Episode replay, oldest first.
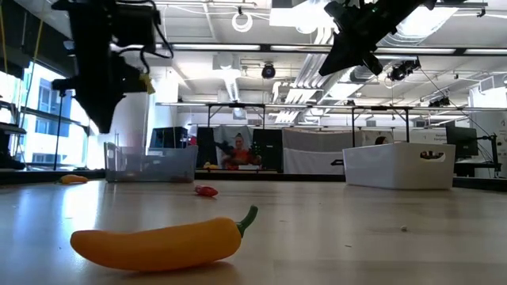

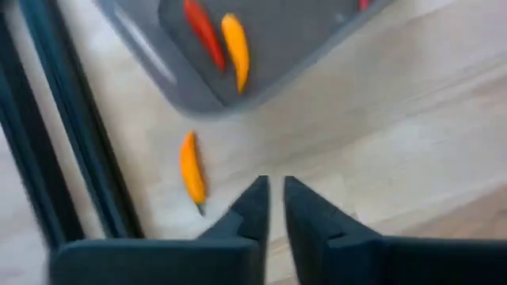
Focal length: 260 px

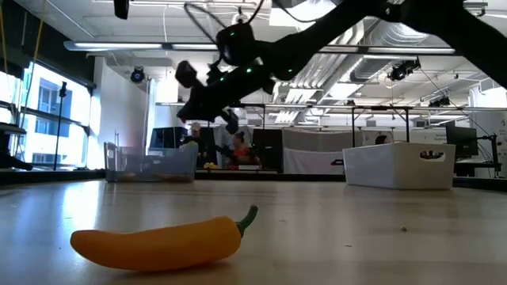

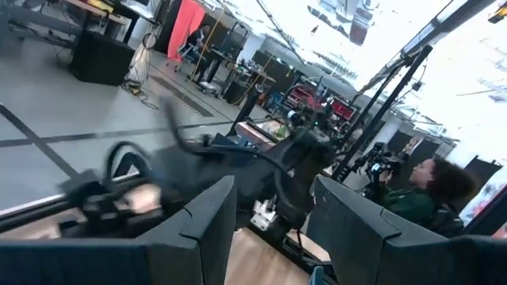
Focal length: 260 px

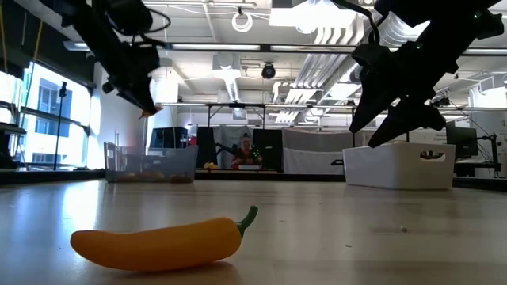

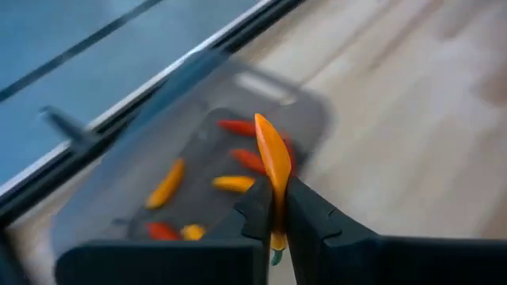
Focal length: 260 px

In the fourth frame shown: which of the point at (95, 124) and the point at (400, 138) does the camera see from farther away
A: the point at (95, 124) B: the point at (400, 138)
B
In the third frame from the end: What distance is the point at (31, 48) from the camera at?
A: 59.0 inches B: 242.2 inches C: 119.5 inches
C
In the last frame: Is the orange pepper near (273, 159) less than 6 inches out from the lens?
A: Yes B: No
A
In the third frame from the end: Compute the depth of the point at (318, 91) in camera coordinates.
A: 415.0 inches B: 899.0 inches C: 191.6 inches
C
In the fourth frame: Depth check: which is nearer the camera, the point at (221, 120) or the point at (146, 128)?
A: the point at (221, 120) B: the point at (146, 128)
B
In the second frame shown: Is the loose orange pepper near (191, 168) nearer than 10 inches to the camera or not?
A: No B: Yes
B
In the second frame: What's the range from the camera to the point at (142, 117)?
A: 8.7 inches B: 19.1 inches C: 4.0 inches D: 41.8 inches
A
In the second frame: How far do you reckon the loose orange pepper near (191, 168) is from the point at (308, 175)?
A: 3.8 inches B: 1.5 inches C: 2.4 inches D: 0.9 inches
A
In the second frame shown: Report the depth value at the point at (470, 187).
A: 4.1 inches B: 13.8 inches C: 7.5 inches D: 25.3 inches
C
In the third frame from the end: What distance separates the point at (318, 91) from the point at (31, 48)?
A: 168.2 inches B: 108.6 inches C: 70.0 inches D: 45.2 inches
A
